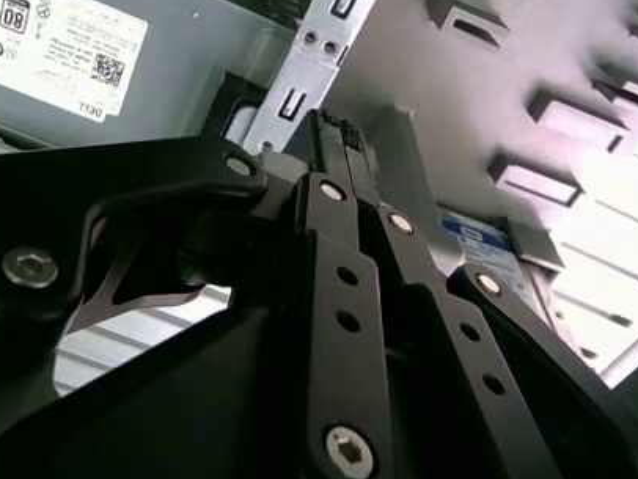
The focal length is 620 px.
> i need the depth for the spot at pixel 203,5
19.3 cm.
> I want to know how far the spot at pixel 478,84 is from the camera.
37.1 cm.
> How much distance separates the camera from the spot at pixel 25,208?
8.1 cm.
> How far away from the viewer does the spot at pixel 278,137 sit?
20.6 cm.
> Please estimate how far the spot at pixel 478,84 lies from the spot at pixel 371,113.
6.6 cm.
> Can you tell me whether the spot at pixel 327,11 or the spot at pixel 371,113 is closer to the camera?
The spot at pixel 327,11.
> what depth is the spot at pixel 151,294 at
10.8 cm.
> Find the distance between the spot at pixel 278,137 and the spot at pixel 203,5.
4.9 cm.
